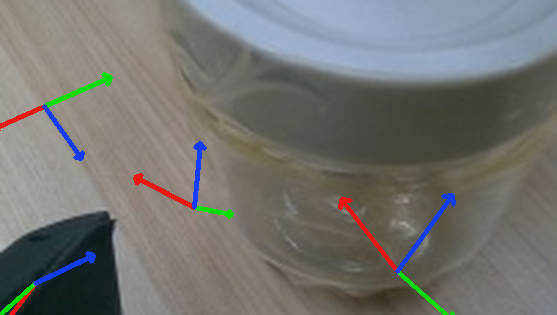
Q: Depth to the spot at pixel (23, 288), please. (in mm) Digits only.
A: 69
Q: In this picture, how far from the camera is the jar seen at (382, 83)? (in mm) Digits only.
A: 78
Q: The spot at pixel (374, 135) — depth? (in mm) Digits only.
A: 86
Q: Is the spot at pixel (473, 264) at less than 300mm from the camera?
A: yes
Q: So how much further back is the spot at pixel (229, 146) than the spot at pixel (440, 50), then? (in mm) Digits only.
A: 26
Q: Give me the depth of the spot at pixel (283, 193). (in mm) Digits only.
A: 110
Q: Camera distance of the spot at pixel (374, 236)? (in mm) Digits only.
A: 119
